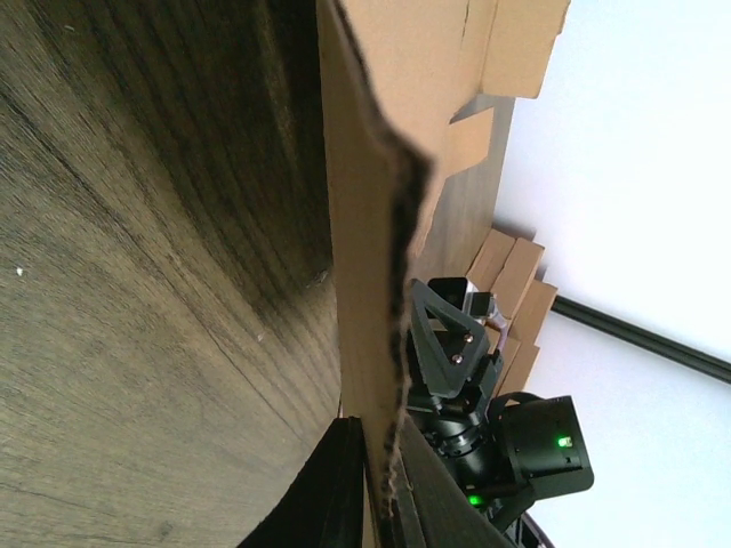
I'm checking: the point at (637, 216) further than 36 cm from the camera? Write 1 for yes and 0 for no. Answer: 1
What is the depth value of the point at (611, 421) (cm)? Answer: 86.9 cm
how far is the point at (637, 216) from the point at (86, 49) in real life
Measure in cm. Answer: 78.1 cm
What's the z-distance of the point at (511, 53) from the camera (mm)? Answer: 419 mm
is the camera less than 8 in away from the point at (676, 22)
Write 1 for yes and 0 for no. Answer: 0
